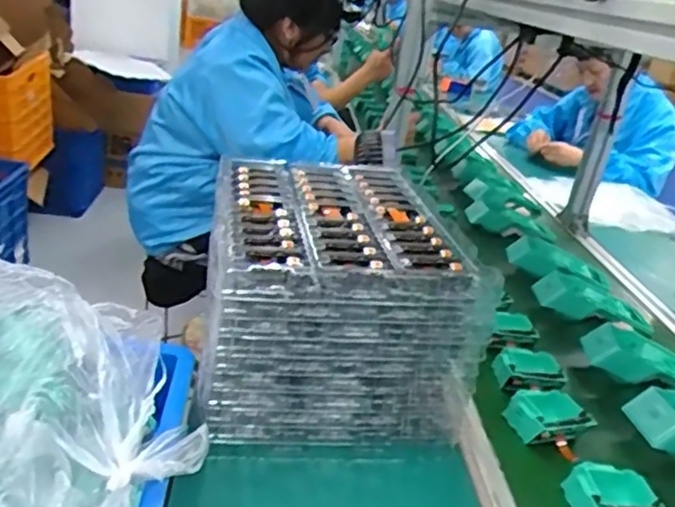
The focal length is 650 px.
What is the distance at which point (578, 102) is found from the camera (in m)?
2.235

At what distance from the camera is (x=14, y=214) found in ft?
7.443

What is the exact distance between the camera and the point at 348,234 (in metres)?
0.714

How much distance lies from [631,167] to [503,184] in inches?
21.27

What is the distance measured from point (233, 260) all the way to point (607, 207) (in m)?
1.310

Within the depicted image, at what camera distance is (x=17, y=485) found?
48.3cm

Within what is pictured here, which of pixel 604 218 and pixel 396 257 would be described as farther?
pixel 604 218

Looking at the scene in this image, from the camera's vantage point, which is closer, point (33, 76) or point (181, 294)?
point (181, 294)

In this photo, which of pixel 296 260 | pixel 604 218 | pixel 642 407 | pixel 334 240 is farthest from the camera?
pixel 604 218

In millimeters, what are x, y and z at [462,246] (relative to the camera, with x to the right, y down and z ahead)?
(138, -8, 720)

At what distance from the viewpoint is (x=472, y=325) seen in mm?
655

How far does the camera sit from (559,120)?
2.338 metres

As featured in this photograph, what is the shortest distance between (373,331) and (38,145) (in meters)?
2.223

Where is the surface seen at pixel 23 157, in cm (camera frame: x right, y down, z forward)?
(-110.8, -33.9, 225.6)

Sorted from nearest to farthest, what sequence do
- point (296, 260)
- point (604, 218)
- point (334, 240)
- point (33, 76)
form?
point (296, 260) → point (334, 240) → point (604, 218) → point (33, 76)

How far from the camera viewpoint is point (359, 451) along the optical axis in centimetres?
68.0

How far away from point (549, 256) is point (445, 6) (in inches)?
21.16

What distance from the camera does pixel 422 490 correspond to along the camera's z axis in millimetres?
662

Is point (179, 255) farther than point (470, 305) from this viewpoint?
Yes

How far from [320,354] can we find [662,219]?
138.9 centimetres

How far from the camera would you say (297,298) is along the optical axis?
608 mm

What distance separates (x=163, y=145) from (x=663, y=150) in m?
1.481

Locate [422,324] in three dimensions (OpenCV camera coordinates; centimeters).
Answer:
(8.4, 7.0, 64.5)
